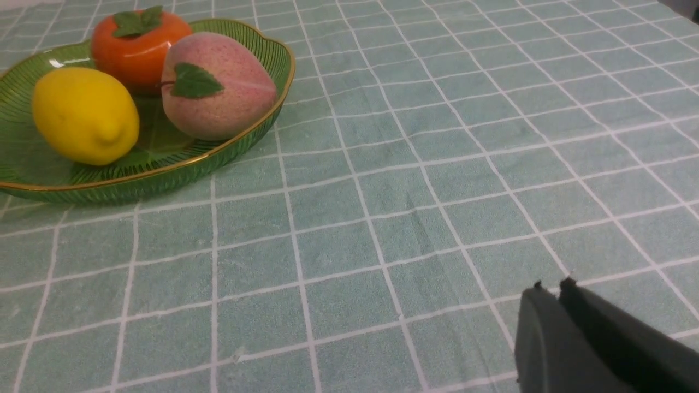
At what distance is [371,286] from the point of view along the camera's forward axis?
280mm

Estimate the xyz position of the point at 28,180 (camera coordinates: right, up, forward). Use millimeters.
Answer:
(-237, 18, 356)

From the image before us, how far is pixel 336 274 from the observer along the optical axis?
288 mm

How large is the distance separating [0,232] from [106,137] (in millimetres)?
92

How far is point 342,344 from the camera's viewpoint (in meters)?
0.254

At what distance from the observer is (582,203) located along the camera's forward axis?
0.319 metres

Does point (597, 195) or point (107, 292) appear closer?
point (107, 292)

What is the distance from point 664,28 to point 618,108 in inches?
6.54

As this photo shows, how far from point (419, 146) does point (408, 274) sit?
0.410 ft

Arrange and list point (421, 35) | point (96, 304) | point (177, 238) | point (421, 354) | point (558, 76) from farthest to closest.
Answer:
point (421, 35)
point (558, 76)
point (177, 238)
point (96, 304)
point (421, 354)

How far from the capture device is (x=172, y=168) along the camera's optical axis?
0.312m

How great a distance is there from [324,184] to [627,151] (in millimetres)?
217

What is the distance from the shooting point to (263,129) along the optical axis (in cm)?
35.6

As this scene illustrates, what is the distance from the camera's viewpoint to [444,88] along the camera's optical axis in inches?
17.13

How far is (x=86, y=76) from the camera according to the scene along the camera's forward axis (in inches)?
13.34

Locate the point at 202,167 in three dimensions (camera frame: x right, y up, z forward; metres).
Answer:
(-0.106, 0.025, 0.334)

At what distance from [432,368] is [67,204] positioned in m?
0.270

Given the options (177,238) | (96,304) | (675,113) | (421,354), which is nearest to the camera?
(421,354)

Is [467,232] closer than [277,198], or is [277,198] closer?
[467,232]

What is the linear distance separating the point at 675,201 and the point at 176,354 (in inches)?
12.20

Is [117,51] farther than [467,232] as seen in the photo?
Yes

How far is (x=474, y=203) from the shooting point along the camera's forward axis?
0.324 metres

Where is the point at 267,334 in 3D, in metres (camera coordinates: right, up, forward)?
(-0.048, -0.068, 0.261)
